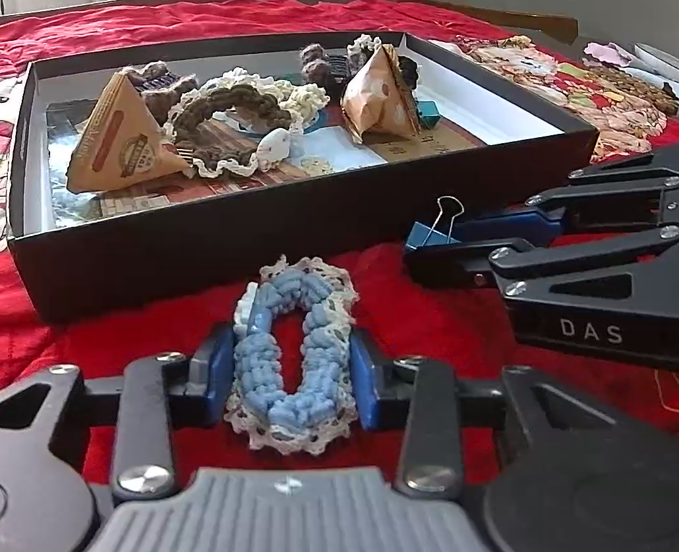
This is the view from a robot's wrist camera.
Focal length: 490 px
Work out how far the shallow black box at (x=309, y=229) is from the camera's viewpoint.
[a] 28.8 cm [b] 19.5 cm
b
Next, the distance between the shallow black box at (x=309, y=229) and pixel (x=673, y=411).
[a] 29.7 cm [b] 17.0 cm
b
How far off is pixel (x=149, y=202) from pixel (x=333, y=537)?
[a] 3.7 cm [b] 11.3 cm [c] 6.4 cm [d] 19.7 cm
d
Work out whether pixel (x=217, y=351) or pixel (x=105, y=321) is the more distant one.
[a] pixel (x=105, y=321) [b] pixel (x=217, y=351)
a
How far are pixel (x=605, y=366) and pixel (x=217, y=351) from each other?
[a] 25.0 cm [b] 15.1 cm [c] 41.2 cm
b
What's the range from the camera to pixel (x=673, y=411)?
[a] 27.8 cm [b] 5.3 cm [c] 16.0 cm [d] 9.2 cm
c
